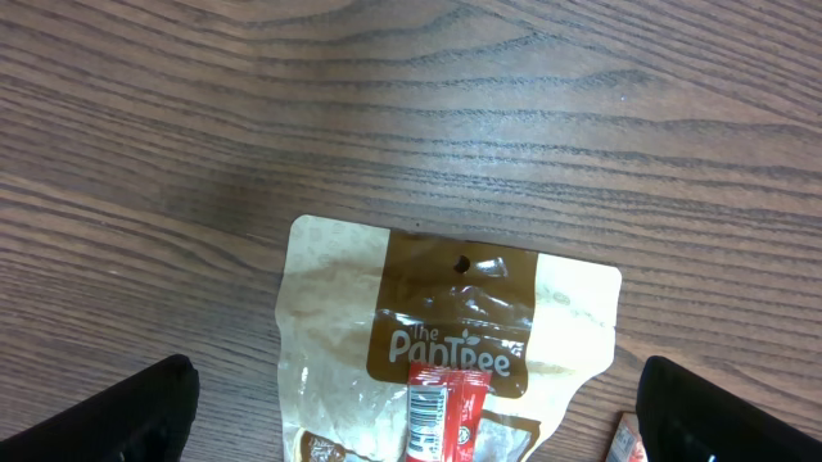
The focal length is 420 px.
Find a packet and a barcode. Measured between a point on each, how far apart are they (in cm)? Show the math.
Packet: pixel (394, 299), depth ≈ 18.0 cm
Barcode: pixel (427, 397), depth ≈ 17.2 cm
Gap in the image plane ≈ 4.1 cm
Depth gap = 18.0 - 17.2 = 0.8 cm
Straight-line distance = sqrt(gap in the image plane^2 + depth gap^2) = sqrt(4.1^2 + 0.8^2) = 4.2 cm
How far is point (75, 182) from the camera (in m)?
0.178
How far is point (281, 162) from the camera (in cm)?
18.1
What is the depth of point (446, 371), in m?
0.173
